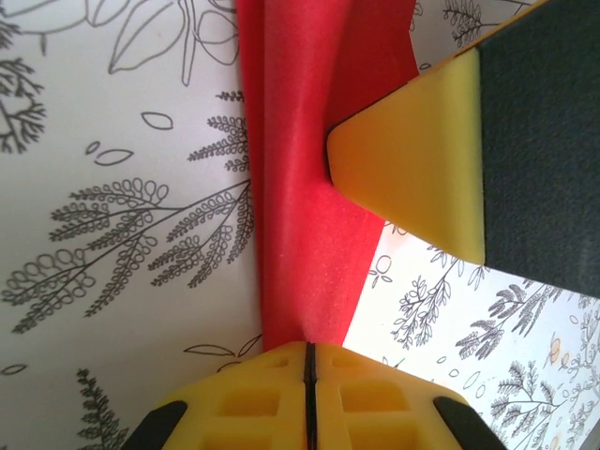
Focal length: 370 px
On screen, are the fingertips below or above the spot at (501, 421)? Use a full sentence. In the frame, the fingertips are above the spot at (501, 421).
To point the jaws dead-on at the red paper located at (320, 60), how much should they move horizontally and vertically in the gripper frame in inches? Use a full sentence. Lining the jaws up with the red paper located at (320, 60) requires a translation of 0.1 inches right and 2.7 inches up.
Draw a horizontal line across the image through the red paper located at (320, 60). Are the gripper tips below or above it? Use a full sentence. The gripper tips appear below the red paper located at (320, 60) in the image.
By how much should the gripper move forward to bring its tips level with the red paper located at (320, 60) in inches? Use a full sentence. The remaining forward travel before the fingers are even with the red paper located at (320, 60) is 0.7 inches.
